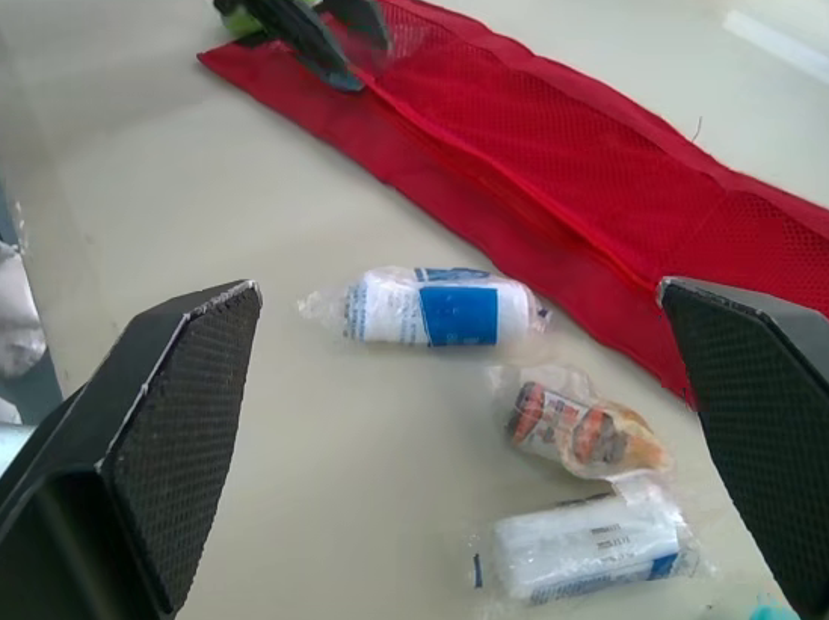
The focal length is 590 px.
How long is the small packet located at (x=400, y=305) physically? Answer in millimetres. 130
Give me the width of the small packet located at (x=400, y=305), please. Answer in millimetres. 38
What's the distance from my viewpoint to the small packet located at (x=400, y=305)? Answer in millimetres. 289
